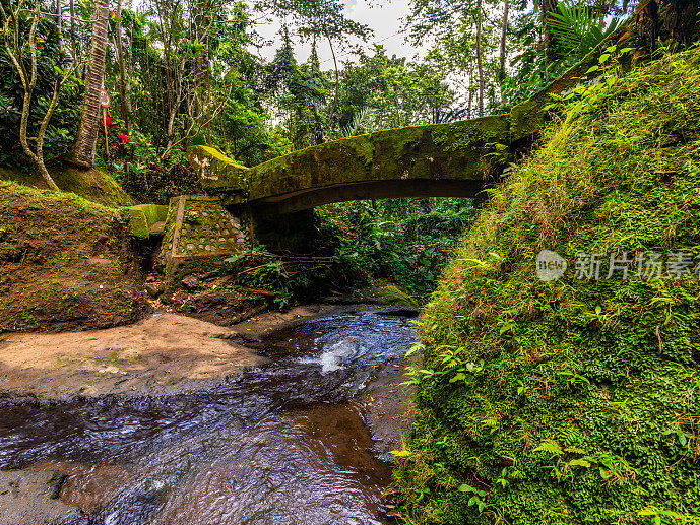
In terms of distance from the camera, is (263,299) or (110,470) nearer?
(110,470)

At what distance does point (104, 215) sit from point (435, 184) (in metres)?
5.47

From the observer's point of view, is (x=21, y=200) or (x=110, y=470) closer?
(x=110, y=470)

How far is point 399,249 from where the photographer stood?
9124mm

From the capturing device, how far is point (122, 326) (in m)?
4.44

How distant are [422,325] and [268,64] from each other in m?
16.1

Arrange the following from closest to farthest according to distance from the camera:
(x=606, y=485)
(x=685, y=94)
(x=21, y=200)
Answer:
1. (x=606, y=485)
2. (x=685, y=94)
3. (x=21, y=200)

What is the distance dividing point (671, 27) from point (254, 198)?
5.88 meters

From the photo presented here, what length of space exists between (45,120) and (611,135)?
25.3 feet

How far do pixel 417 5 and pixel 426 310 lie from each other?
42.2 feet

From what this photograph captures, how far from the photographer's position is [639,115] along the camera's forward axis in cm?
186

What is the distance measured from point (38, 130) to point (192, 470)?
726 centimetres

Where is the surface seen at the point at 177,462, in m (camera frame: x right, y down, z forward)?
(-1.21, 1.40, 2.15)

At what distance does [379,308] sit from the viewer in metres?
7.21

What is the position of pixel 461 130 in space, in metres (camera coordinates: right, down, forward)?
(1.50, -1.77, 4.06)

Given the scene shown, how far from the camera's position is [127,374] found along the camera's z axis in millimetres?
3214

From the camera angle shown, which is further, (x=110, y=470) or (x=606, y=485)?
(x=110, y=470)

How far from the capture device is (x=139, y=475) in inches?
78.8

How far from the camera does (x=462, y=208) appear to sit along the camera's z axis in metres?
9.63

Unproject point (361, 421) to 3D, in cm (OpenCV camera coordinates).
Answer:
(10, 141, 267)

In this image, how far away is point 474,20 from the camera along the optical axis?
9.99 m

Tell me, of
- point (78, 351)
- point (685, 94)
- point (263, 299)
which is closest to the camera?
point (685, 94)

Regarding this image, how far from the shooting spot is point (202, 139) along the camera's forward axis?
9729mm
